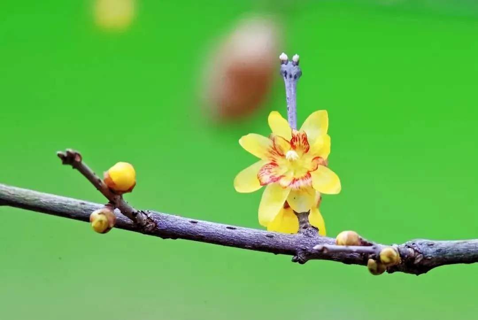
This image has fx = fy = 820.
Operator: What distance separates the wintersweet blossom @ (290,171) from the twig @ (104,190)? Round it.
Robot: roughly 5 centimeters
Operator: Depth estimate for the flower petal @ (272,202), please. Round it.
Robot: roughly 18 centimeters
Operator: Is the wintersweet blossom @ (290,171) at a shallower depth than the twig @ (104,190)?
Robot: nope
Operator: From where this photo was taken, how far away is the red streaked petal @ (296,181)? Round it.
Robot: roughly 18 centimeters
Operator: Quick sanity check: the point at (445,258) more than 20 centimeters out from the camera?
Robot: nope
